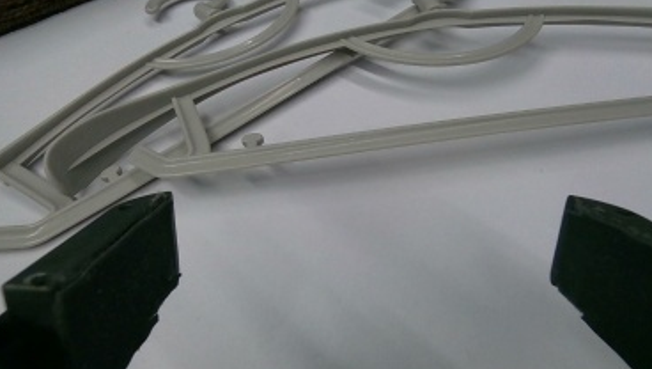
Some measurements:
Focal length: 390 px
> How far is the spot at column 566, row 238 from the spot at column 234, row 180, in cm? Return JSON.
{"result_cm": 14.5}
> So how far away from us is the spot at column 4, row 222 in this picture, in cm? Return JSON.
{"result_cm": 18.5}
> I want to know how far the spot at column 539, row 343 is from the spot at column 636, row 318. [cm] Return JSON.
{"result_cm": 6.8}
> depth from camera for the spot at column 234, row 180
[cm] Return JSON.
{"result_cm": 19.0}
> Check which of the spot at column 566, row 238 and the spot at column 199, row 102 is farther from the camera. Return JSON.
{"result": "spot at column 199, row 102"}
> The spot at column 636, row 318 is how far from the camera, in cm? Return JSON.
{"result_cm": 7.0}
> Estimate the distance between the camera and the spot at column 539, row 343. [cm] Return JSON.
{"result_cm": 13.0}
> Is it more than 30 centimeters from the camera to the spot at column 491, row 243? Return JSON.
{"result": false}
